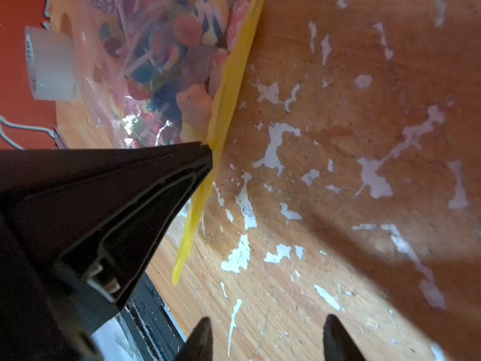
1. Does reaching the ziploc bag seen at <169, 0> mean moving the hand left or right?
left
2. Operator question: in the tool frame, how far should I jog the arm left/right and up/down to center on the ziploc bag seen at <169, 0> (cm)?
6.3 to the left, 10.5 up
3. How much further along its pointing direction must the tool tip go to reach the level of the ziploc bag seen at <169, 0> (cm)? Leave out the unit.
13.1
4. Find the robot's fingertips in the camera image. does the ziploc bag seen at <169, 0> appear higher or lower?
higher
